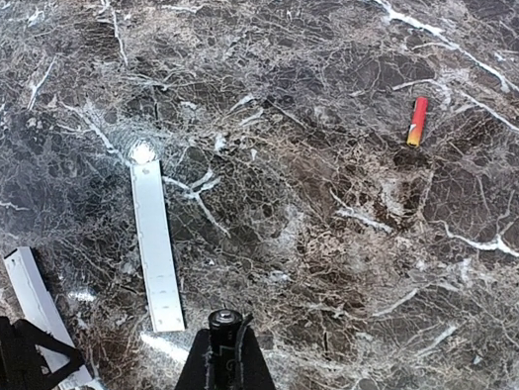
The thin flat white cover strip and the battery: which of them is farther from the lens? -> Probably the thin flat white cover strip.
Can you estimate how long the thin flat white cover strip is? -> around 148 millimetres
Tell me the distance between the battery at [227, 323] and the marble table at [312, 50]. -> Somewhere around 258 millimetres.
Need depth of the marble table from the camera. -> 284 millimetres, roughly.
